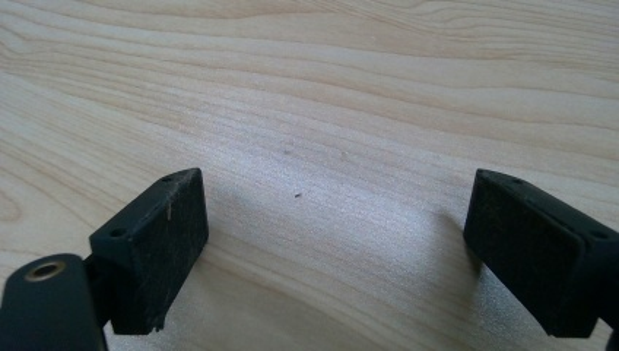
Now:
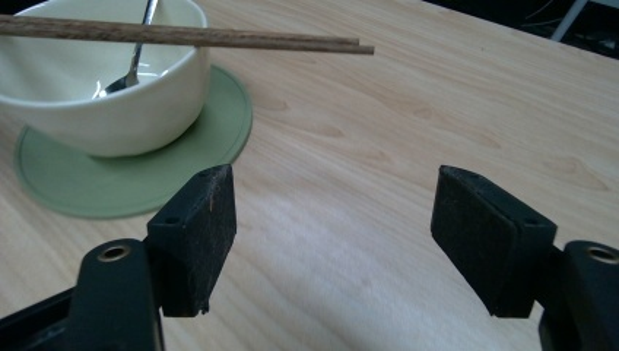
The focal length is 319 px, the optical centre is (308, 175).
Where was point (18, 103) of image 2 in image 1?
out of view
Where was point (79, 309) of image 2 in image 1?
on the gripper
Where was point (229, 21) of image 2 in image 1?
out of view
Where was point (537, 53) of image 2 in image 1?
out of view
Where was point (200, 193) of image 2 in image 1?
on the gripper
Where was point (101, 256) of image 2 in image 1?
on the gripper
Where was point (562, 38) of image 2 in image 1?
out of view
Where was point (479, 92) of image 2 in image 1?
out of view
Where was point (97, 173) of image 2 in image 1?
out of view
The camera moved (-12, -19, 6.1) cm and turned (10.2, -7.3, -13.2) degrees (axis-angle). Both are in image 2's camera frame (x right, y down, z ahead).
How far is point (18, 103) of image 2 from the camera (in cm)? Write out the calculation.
Same point in image 1: out of view, so can't triangulate
Estimated depth ≈ 14.0 cm
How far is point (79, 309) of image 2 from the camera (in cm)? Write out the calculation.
Same point in image 1: it moves with the camera, so can't triangulate
Estimated depth ≈ 5.1 cm
